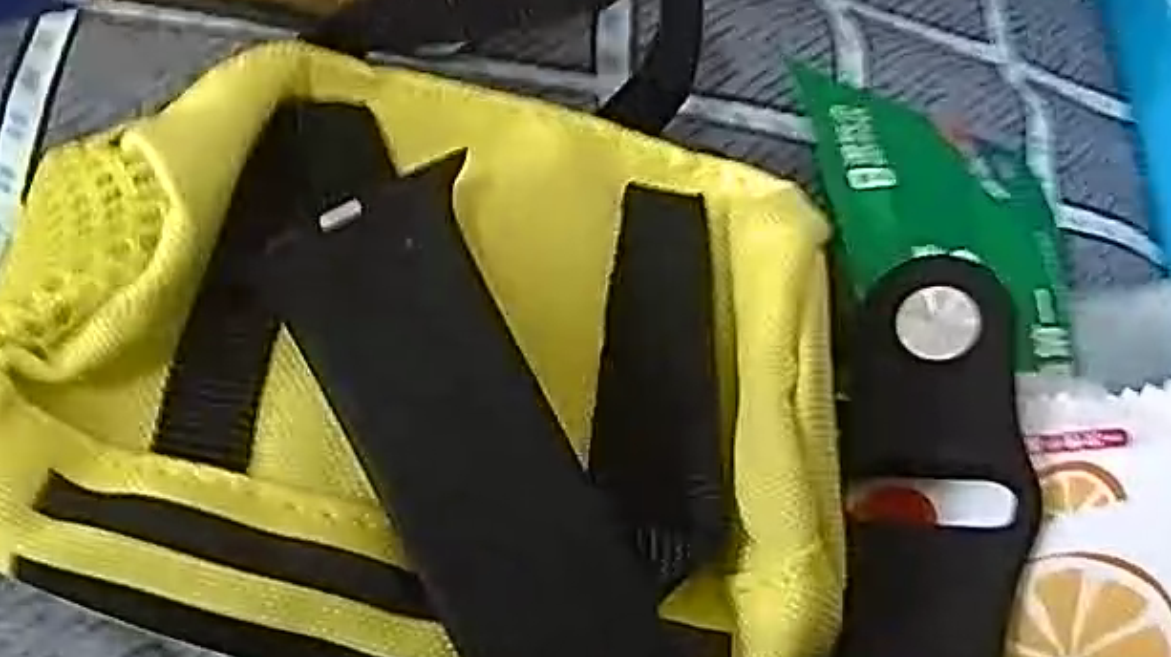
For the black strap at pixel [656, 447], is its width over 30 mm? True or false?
False.
